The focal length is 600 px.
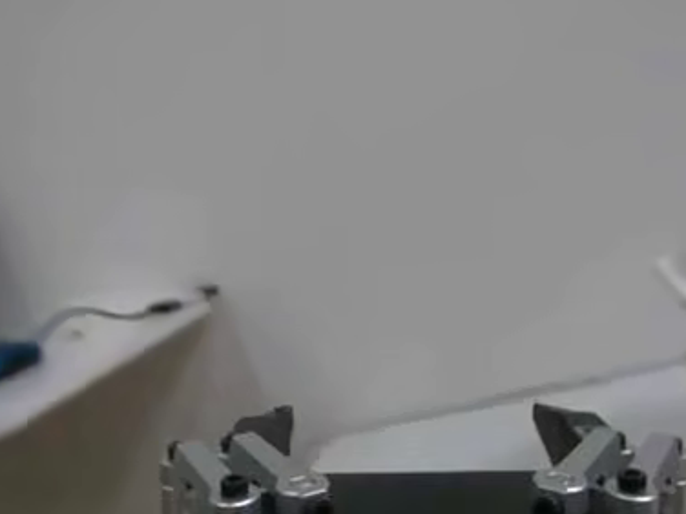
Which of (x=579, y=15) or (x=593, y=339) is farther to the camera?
(x=593, y=339)

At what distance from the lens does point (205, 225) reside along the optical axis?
0.748 metres

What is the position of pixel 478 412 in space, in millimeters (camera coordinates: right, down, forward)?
(156, 178, 671)

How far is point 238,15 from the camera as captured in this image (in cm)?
68.3

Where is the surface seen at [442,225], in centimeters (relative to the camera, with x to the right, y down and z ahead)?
(11.2, -3.5, 66.8)

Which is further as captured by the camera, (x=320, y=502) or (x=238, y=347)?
(x=238, y=347)

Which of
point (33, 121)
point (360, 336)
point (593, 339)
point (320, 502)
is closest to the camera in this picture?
point (320, 502)

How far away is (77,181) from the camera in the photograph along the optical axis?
785 millimetres

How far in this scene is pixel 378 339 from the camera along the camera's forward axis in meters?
0.715

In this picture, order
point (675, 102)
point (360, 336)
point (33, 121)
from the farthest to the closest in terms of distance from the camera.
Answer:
point (33, 121)
point (360, 336)
point (675, 102)

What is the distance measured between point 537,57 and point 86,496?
2.747ft

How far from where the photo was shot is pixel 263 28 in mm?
679

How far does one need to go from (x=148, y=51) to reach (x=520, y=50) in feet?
1.393

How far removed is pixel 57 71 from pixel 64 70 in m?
0.011

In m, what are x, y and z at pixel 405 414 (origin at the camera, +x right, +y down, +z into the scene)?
(0.077, 0.192, 0.720)

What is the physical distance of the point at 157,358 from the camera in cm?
80.2

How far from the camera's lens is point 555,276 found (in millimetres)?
644

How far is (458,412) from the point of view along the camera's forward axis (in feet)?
2.260

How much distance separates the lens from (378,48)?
2.128 feet

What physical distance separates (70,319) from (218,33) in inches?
16.34

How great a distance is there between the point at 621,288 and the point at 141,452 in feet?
2.164

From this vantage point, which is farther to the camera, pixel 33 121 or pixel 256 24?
pixel 33 121

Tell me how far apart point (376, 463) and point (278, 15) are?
1.635 feet
